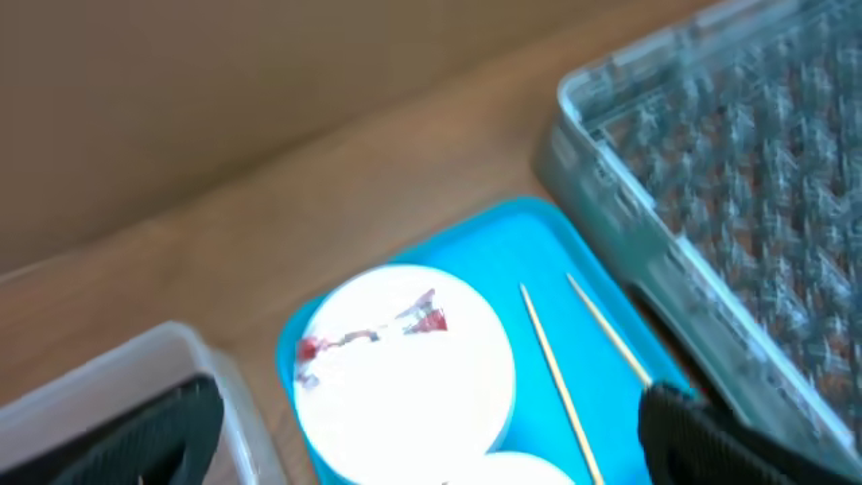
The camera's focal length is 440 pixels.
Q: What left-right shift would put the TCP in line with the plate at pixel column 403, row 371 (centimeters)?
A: It comes to 2.4 cm left.
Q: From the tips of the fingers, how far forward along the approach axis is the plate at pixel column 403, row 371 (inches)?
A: 8.5 in more.
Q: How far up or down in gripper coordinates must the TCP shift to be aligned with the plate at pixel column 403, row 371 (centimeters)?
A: Move 19.0 cm down.
